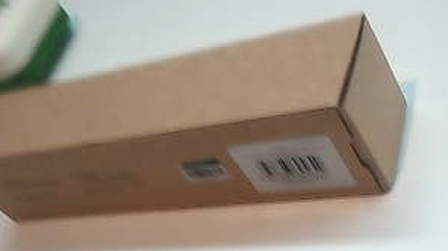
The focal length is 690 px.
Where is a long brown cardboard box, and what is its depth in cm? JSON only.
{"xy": [289, 115], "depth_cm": 32.7}
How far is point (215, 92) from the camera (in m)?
0.367
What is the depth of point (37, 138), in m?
0.431
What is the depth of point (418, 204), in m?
0.343
